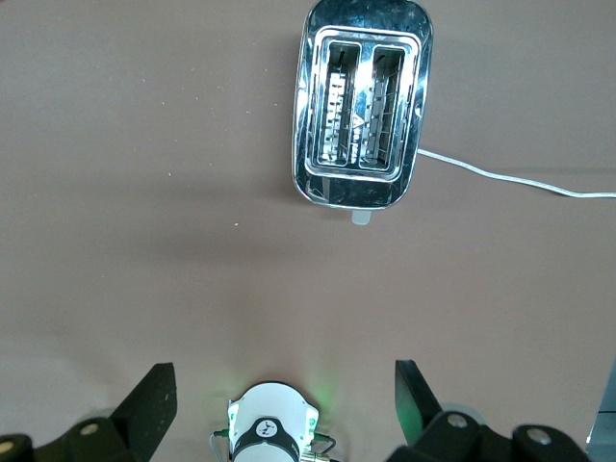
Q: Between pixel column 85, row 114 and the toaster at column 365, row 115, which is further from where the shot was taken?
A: pixel column 85, row 114
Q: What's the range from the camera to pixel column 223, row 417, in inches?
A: 31.2 inches
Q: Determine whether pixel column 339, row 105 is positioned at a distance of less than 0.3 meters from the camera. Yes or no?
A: no
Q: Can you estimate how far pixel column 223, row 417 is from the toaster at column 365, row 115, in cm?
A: 68.1 centimeters
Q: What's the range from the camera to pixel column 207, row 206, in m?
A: 0.661 meters
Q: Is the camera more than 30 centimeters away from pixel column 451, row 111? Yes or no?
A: yes
